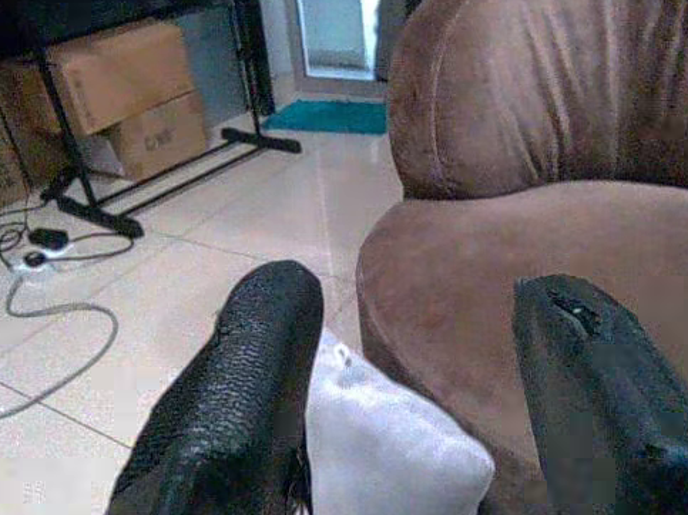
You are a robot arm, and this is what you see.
What distance separates the point at (494, 56) from the camera? No need to be exact. Tell me briefly.
Answer: About 29 in.
Tell me: the point at (410, 231) or the point at (533, 386), which is nearer the camera? Answer in a sentence.
Answer: That's the point at (533, 386).
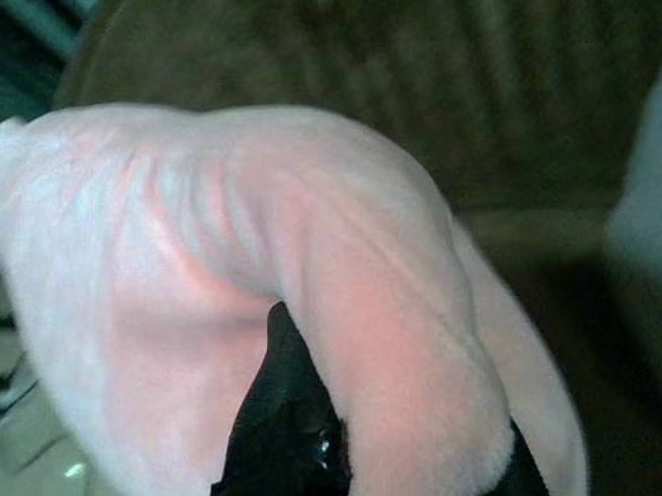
What distance separates the point at (594, 9) from the camera? No need to be exact. Tell me briefly.
Answer: About 13 in.
Tell me: the point at (209, 365) or the point at (374, 261), which is nearer the camera? Answer in a sentence.
Answer: That's the point at (374, 261).
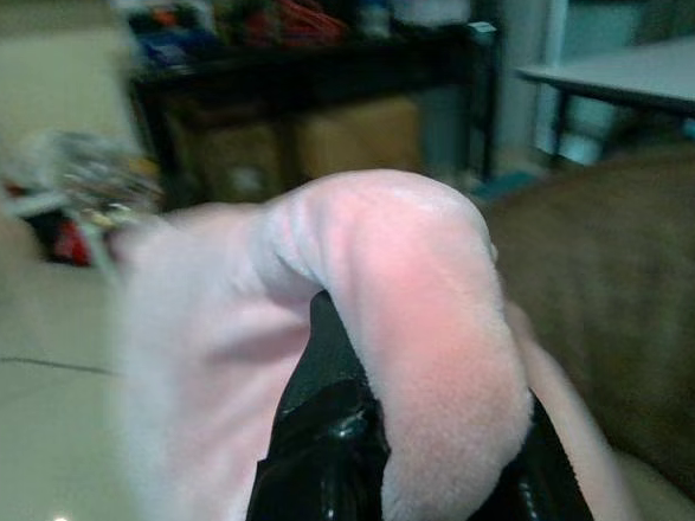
What distance separates the point at (333, 210) from the camera? No need to be exact. Tell me briefly.
Answer: About 3 in.
Tell me: the point at (648, 321) or the point at (446, 316), which is nearer the camera? Answer in a sentence.
Answer: That's the point at (446, 316).
